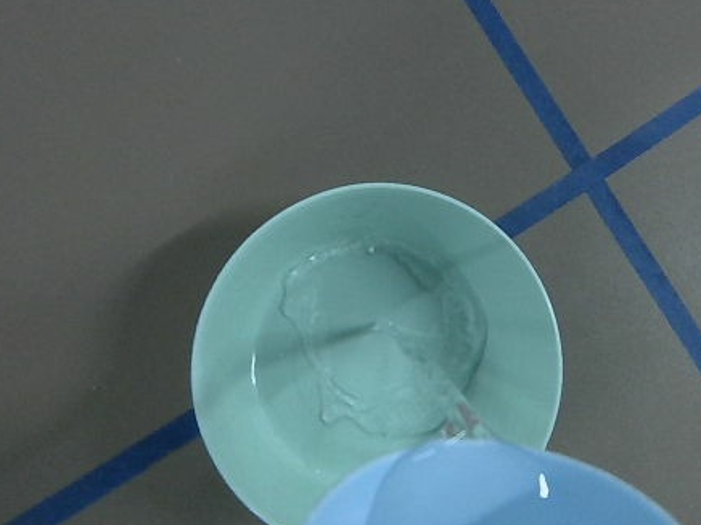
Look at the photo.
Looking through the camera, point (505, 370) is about 27 cm away.
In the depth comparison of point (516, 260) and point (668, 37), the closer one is point (516, 260).
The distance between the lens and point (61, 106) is 29 cm.
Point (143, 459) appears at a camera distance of 28 cm.
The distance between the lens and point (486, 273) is 27 cm.
